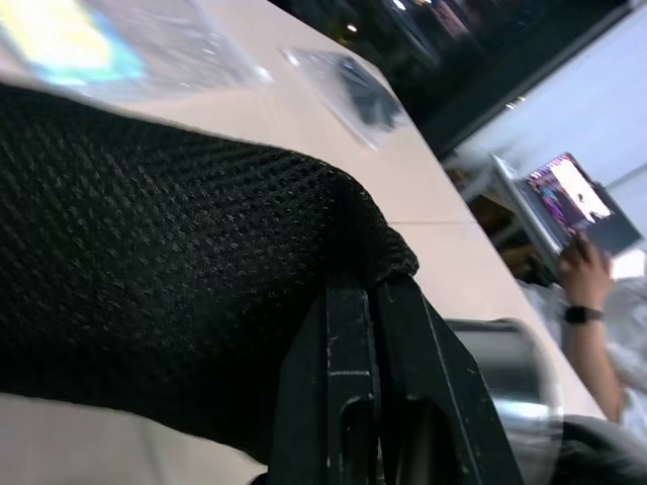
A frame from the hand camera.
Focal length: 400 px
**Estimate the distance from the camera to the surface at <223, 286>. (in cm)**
8.5

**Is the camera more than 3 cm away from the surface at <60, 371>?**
Yep.

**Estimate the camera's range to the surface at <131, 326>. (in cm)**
7.8

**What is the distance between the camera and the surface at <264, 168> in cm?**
9.5

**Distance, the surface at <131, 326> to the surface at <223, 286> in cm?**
1.9

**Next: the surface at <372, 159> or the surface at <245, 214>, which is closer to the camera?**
surface at <245, 214>

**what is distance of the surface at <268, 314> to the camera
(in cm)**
8.8

